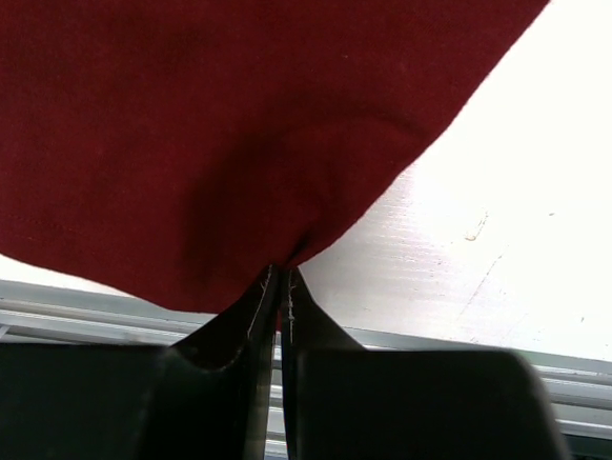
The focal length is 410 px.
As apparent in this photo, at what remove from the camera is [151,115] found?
0.425 feet

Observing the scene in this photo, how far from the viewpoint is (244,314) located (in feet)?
0.326

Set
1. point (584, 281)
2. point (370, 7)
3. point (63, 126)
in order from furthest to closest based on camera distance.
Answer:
point (584, 281), point (63, 126), point (370, 7)

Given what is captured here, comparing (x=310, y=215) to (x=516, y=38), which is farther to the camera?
(x=310, y=215)

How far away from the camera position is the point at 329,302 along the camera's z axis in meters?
0.170

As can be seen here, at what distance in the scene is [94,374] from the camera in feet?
0.105

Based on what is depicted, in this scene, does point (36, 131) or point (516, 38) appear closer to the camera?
point (516, 38)

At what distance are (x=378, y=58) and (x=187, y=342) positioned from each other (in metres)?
0.089

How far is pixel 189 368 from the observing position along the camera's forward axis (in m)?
0.039

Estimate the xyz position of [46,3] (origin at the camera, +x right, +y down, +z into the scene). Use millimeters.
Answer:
(-73, -64, 114)

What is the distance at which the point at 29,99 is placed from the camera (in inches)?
5.11

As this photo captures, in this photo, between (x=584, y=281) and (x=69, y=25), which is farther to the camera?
(x=584, y=281)

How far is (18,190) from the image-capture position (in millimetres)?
147

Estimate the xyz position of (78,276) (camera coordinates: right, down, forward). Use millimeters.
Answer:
(-93, 19, 165)

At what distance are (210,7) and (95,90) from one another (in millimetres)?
46

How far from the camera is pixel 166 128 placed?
132mm

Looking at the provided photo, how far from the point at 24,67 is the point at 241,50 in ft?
0.225

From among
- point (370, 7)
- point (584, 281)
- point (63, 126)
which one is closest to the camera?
point (370, 7)

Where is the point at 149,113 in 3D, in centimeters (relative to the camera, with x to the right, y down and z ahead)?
(-5.0, -3.7, 12.9)

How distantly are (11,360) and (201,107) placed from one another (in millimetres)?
107

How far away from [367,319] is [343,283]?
2.2 centimetres

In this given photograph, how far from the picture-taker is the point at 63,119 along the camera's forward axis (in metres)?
0.132

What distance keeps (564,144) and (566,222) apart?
3.0 cm
